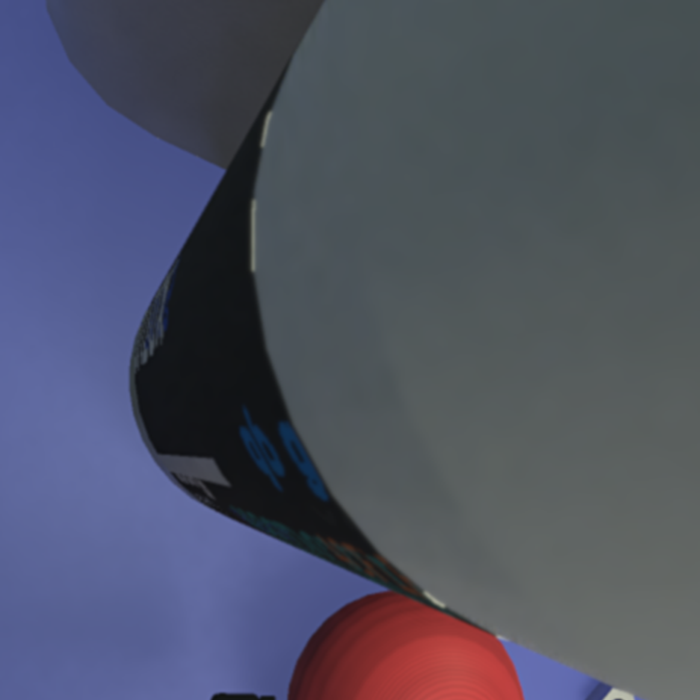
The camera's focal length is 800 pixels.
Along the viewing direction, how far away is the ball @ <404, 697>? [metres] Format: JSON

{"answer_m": 0.126}

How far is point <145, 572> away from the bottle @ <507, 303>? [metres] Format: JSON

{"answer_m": 0.139}

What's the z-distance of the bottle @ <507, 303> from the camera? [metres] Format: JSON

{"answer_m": 0.029}

